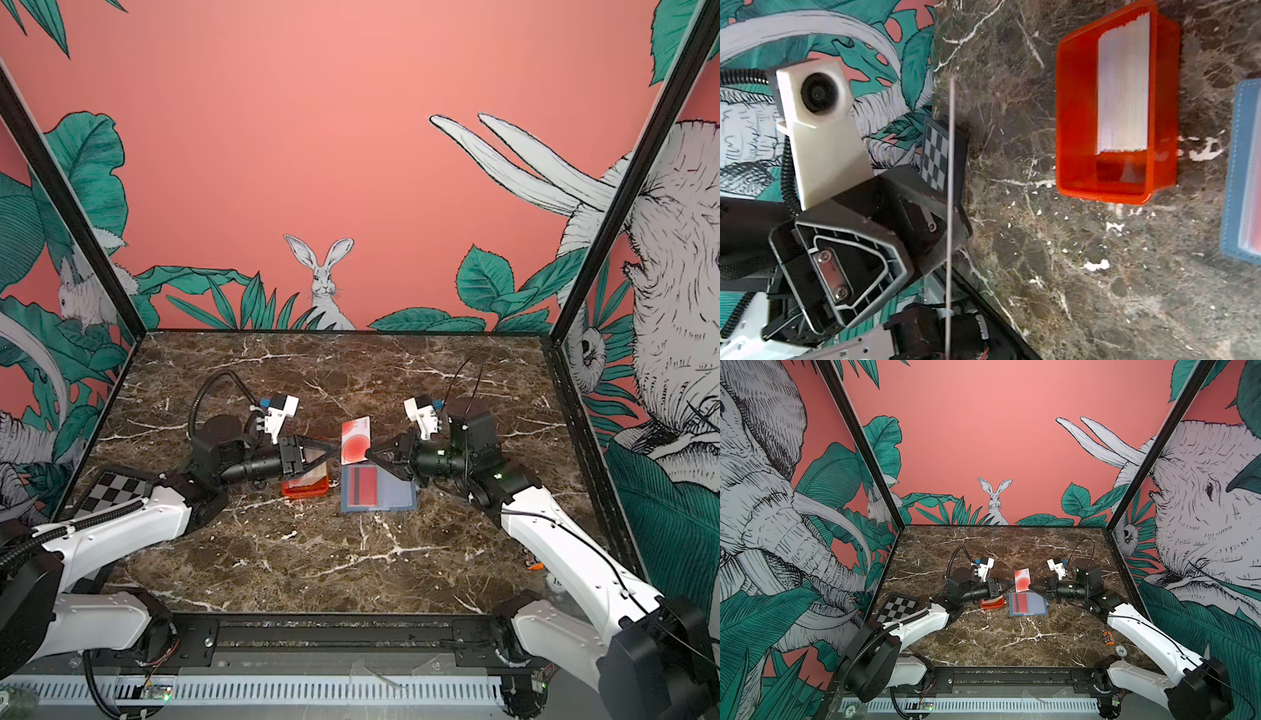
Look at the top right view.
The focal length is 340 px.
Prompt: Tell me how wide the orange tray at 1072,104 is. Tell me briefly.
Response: The span of the orange tray at 1072,104 from edge to edge is 9.4 centimeters.

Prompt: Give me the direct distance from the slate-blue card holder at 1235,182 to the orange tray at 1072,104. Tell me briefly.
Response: Straight-line distance, the slate-blue card holder at 1235,182 to the orange tray at 1072,104: 13.6 centimeters.

